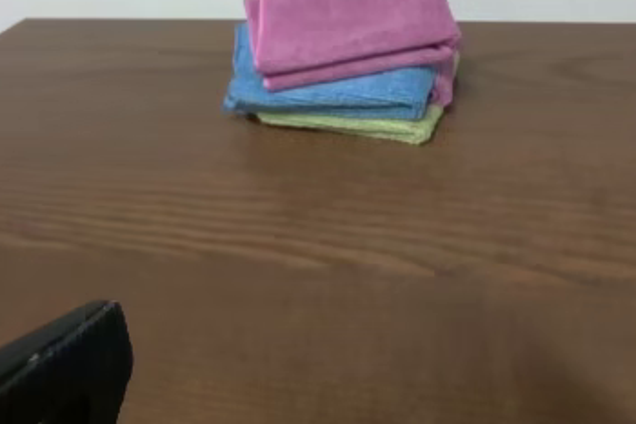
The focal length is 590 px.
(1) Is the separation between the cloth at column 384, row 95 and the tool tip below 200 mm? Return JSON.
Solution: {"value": false}
